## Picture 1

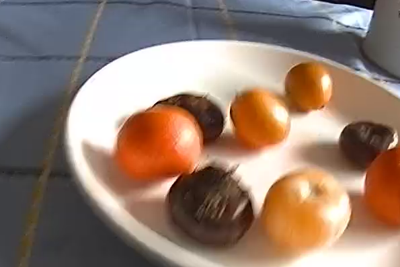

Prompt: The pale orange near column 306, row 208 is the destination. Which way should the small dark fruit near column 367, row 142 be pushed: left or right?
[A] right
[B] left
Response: B

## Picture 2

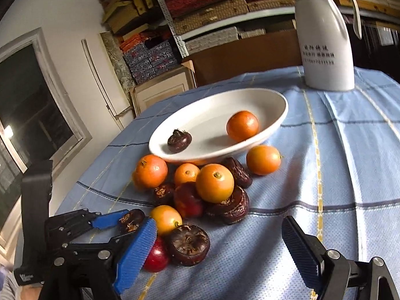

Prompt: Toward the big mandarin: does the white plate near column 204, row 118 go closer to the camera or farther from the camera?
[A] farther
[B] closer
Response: B

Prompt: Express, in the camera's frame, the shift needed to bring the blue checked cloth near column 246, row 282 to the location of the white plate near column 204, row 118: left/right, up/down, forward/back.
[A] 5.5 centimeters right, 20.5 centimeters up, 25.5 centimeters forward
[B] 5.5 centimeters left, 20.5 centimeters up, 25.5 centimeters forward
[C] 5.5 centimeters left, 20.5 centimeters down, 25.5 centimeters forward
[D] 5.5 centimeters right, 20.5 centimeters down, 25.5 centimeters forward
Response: B

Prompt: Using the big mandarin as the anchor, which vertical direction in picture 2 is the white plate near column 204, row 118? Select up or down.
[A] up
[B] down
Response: A

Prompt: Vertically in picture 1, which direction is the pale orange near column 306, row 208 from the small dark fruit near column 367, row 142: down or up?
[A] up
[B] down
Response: B

